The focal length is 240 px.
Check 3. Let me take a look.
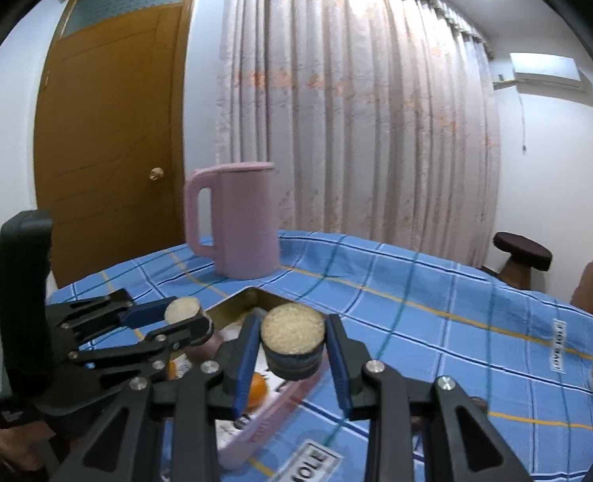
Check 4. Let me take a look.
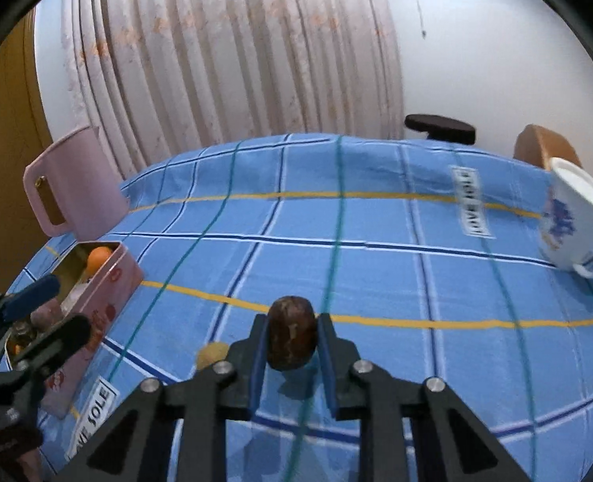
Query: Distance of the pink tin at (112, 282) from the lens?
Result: 18.6 cm.
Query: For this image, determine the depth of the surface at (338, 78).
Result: 138.9 cm.
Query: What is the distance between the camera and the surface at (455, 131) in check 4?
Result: 138.2 cm.
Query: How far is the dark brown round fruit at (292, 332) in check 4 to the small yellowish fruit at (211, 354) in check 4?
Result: 5.7 cm.
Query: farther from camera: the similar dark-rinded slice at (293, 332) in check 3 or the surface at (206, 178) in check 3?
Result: The surface at (206, 178) in check 3.
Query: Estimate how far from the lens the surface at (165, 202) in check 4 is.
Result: 36.5 cm.
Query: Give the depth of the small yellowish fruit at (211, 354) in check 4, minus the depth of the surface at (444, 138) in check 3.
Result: -124.0 cm.
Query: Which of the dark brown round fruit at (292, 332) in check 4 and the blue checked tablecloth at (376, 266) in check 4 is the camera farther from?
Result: The blue checked tablecloth.
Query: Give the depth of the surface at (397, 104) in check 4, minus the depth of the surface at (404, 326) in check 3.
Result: 159.9 cm.
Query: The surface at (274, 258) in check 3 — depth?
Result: 48.5 cm.
